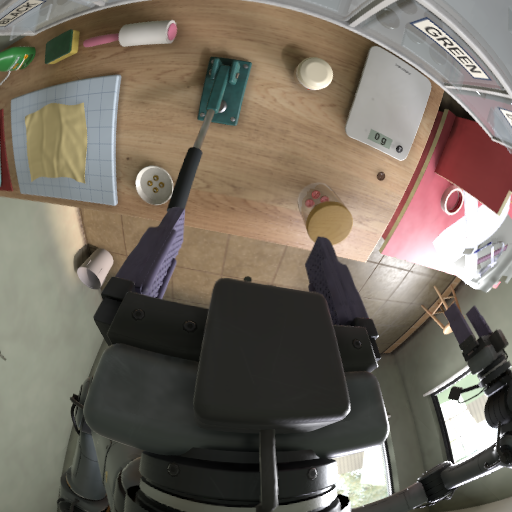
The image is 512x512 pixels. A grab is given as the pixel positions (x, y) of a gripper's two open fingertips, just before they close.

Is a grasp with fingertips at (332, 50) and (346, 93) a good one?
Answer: No

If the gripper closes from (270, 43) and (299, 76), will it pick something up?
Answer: No

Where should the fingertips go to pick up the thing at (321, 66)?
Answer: [[298, 57], [324, 92]]

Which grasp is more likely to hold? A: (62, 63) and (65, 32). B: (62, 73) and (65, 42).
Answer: A

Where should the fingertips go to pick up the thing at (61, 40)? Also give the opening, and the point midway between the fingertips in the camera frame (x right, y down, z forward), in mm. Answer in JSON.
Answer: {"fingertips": [[71, 59], [75, 27]], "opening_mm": 88, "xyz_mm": [-415, -484, 200]}

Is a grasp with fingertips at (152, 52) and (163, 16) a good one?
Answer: Yes

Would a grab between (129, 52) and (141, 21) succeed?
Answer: Yes

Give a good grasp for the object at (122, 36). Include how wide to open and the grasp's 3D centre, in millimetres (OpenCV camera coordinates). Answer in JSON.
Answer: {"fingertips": [[145, 49], [153, 19]], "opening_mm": 70, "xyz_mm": [-203, -421, 232]}

